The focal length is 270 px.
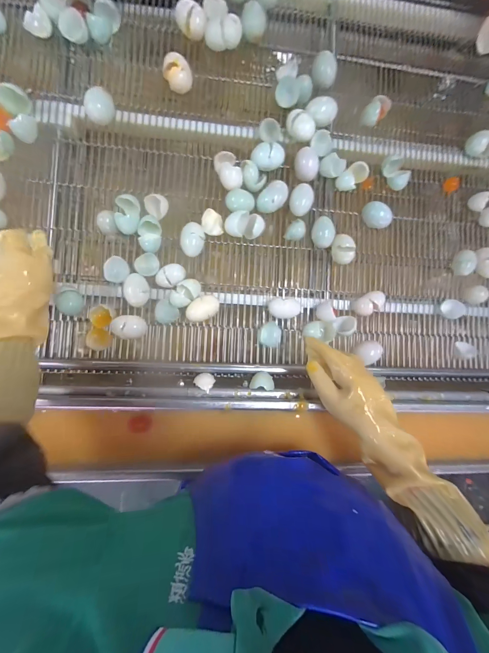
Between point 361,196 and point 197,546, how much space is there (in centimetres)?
64.9

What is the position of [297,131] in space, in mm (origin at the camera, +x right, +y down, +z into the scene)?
(104, -382, 519)

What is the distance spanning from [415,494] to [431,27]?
920 millimetres

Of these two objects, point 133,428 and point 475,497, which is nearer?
point 133,428

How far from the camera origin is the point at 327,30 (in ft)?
1.838

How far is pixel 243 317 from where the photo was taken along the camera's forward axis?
514 millimetres

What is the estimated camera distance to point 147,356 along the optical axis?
0.495 meters

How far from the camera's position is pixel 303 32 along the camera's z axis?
0.551 meters

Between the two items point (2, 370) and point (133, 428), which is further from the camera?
point (133, 428)

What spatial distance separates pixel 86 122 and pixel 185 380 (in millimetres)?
517

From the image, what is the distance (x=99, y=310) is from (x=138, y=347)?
0.311ft

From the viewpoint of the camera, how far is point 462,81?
24.08 inches

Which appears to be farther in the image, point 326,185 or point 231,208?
point 326,185

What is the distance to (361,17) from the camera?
1.887 feet

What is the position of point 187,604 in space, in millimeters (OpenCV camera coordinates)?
(-37, 177, 169)

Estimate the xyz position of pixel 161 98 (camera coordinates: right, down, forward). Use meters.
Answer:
(-0.159, -0.439, 0.510)

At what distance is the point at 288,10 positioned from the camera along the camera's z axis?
21.14 inches

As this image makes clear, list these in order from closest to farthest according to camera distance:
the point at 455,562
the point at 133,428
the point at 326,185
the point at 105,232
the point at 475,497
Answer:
the point at 455,562 < the point at 133,428 < the point at 105,232 < the point at 326,185 < the point at 475,497

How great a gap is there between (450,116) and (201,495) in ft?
3.147

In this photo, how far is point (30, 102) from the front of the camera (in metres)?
0.474

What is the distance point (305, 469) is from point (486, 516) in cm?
225.5

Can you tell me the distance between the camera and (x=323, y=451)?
1.527ft

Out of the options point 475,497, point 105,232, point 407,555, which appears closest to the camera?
point 407,555
